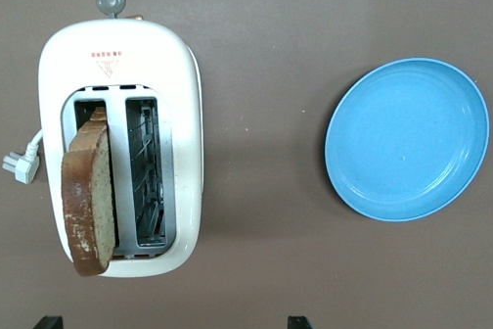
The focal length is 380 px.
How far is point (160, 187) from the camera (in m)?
0.331
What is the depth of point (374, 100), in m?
0.456
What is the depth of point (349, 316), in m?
0.542
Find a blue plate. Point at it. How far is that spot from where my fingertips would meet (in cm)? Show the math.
Where the fingertips would meet: pixel (176, 323), depth: about 16.4 cm
Blue plate: pixel (407, 139), depth: about 47.0 cm
Forward = object depth - fingertip depth = 47.0 - 16.4 = 30.6 cm
Right of the fingertips: about 26.8 cm
Down from the fingertips: about -11.3 cm
Total distance = sqrt(forward^2 + right^2 + down^2) = sqrt(30.6^2 + 26.8^2 + (-11.3)^2) = 42.2 cm
